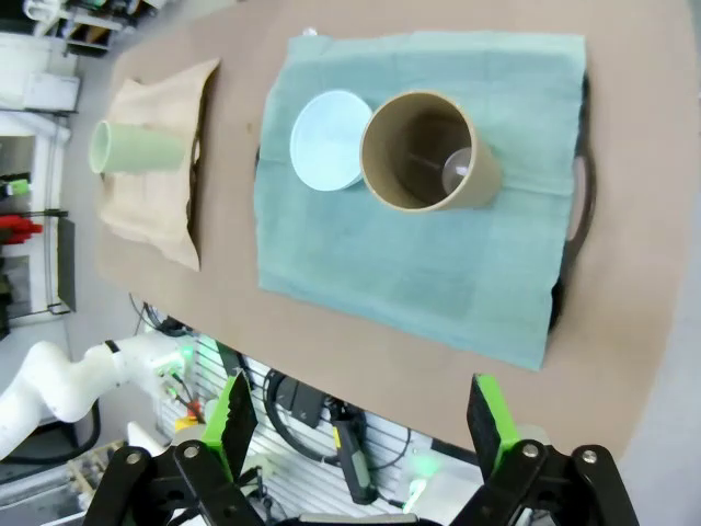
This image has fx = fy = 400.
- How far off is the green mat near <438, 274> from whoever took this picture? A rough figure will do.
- 42 cm
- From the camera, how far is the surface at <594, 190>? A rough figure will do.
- 31 cm
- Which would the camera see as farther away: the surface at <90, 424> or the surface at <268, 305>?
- The surface at <90, 424>
